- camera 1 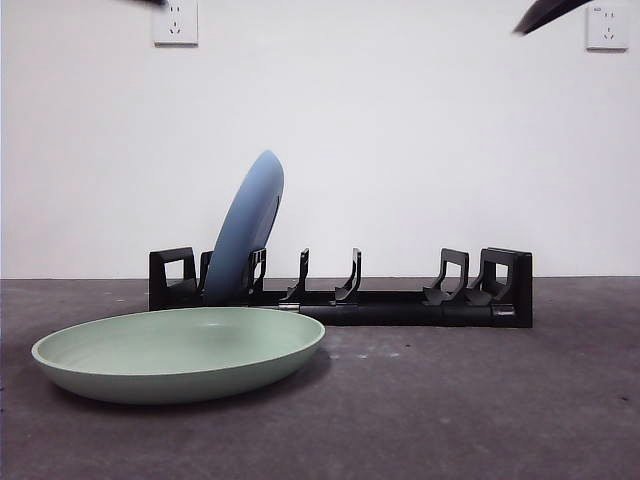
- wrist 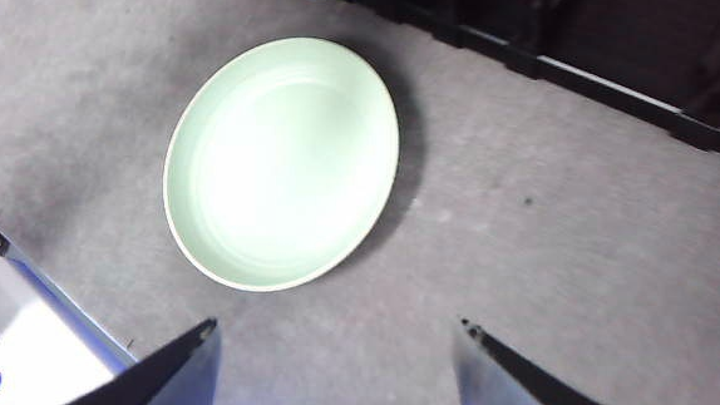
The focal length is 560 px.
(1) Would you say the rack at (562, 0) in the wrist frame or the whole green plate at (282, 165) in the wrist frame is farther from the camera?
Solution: the whole green plate
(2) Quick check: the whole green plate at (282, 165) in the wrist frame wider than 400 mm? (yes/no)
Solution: no
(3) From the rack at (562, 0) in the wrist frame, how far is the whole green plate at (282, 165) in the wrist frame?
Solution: 230 mm
